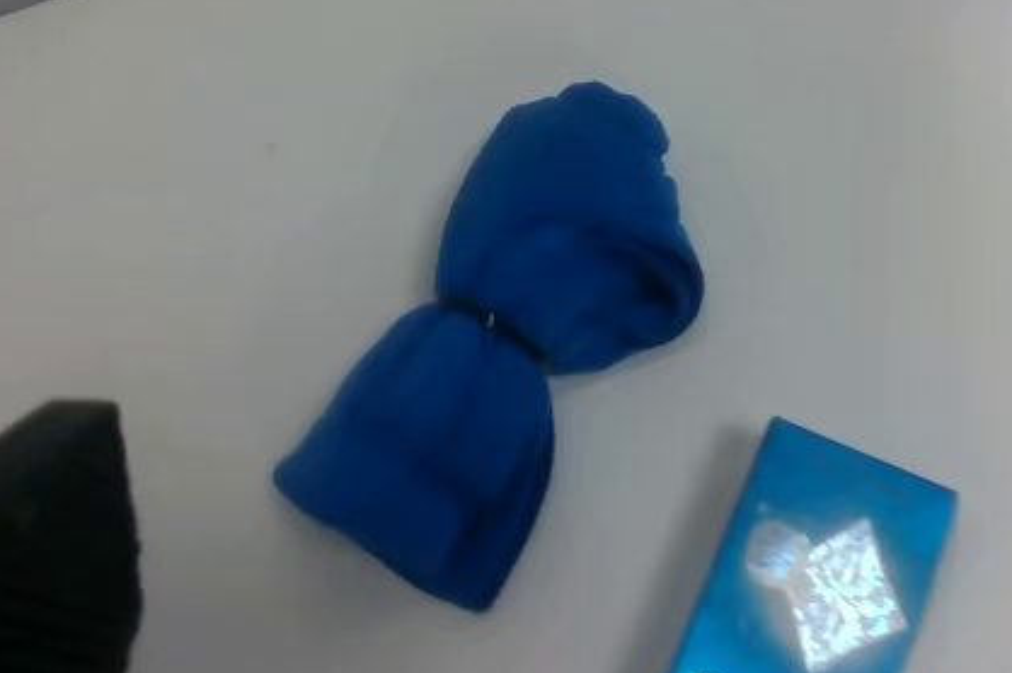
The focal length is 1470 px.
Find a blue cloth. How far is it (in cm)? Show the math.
Pixel: (570, 269)
Opposite edges: (376, 553), (660, 122)
Apparent span = √((660 − 376)² + (553 − 122)²) = 516 px
Physical span ≈ 16.3 cm
Depth = focal length × physical span ÷ apparent span = 1470 × 16.3 ÷ 516 = 46.4 cm
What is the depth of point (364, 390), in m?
0.440
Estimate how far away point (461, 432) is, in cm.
43.4
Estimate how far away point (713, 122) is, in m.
0.534
